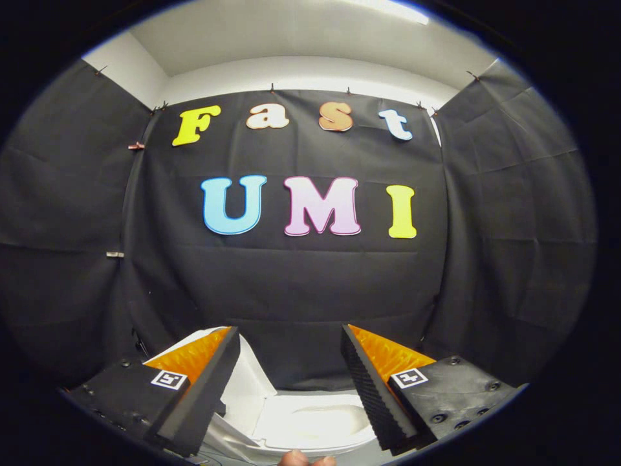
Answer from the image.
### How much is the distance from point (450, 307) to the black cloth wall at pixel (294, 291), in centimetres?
About 88.5 cm.

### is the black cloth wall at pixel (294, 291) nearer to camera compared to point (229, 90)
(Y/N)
Y

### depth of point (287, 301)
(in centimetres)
Maybe 92.2 cm.

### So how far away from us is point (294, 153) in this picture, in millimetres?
Depth: 1025 mm.

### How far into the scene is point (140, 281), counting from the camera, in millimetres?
The depth is 857 mm.

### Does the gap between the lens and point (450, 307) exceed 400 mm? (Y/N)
Y

